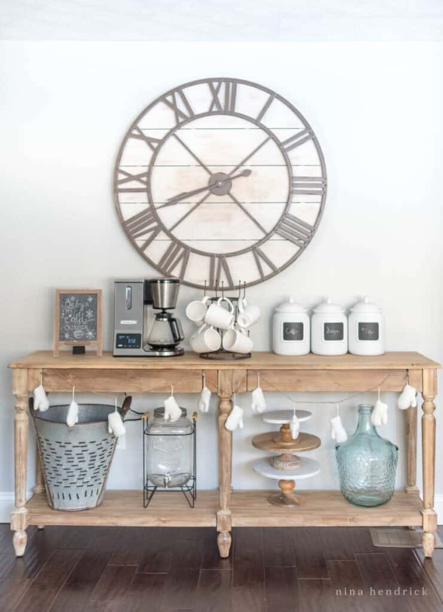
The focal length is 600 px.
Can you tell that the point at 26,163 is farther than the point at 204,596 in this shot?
Yes

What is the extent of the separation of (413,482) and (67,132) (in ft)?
7.68

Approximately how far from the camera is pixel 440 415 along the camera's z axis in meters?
2.85

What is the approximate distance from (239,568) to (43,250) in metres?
1.70

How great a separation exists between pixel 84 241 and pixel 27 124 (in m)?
0.63

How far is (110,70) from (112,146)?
36cm

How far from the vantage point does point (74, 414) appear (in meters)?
2.45

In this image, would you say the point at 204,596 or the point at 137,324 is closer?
the point at 204,596

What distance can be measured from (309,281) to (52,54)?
165cm

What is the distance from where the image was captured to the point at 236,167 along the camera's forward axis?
2.84 metres

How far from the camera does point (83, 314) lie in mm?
2725

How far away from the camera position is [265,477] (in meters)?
2.84

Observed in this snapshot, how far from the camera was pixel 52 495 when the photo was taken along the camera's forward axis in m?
2.56

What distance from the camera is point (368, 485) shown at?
2617 millimetres

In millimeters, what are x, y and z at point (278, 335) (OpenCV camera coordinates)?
(258, 135, 2707)

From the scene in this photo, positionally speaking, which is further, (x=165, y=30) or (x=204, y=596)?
(x=165, y=30)

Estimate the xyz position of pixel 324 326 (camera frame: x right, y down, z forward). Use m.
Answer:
(0.47, 0.09, 2.68)

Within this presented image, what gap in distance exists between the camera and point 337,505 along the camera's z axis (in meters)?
2.59

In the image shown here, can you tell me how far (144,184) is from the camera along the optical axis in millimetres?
2852

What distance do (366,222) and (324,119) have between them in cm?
53

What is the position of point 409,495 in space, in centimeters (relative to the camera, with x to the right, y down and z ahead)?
(86, 87, 274)
